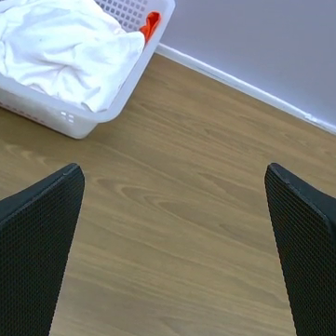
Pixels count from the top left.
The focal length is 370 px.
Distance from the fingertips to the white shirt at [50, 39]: 44.9 cm.
